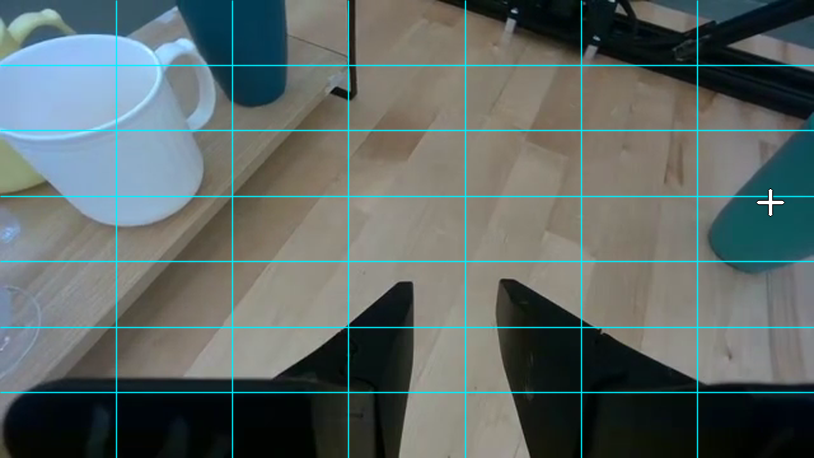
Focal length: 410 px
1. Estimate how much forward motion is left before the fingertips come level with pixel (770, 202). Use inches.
8.0
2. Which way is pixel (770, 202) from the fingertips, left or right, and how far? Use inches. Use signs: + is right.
10.3
